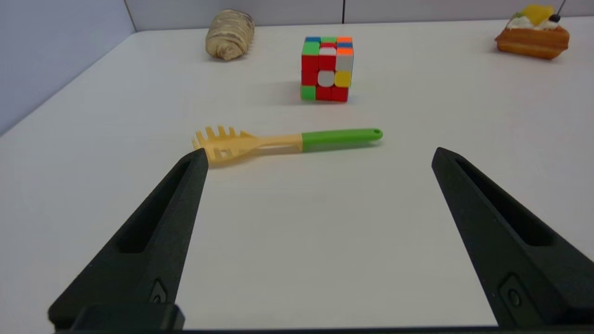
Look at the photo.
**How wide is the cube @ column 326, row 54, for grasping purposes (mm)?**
About 55 mm.

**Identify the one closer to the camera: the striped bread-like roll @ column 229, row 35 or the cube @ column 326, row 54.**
The cube.

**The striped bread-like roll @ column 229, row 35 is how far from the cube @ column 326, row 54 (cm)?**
About 18.7 cm.

